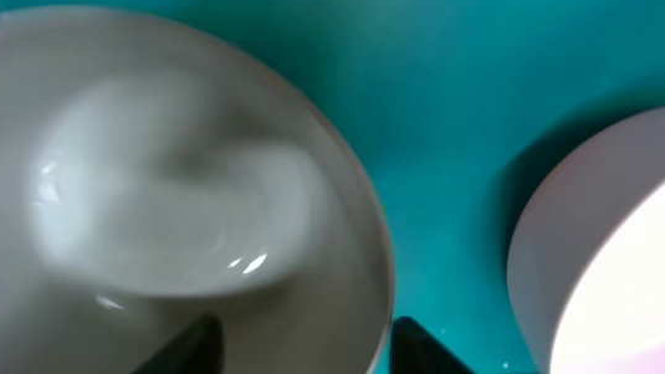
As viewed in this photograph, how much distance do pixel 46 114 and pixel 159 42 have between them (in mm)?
36

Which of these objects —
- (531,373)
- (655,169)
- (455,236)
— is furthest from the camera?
(531,373)

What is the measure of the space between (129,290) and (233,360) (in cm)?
4.3

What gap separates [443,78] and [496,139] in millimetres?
28

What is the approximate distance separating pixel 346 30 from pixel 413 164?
0.048 meters

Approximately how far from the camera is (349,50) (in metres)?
0.123

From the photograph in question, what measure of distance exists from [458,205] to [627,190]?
2.11 inches

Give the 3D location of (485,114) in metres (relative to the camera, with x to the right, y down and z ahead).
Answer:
(0.049, -0.023, 0.134)

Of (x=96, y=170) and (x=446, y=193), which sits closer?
(x=96, y=170)

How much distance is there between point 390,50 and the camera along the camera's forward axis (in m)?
0.124

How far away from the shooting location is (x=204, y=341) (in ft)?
0.253

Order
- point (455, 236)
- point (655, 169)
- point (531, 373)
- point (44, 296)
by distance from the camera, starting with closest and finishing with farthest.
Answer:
point (655, 169) → point (44, 296) → point (455, 236) → point (531, 373)

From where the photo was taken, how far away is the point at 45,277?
0.389ft

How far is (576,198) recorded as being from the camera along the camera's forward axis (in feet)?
0.367

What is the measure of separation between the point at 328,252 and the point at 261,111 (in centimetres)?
5.0

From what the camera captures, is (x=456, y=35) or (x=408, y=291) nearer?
(x=456, y=35)

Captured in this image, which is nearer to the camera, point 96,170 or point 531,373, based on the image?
point 96,170

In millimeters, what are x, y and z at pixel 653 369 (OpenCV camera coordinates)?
(116, 66, 151)

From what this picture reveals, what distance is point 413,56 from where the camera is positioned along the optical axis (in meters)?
0.126

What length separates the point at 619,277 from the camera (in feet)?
0.484

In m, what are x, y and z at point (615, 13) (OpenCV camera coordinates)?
(0.086, -0.053, 0.127)

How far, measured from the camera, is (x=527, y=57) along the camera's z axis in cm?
12.9

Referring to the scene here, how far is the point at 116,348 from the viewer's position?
12.5 cm
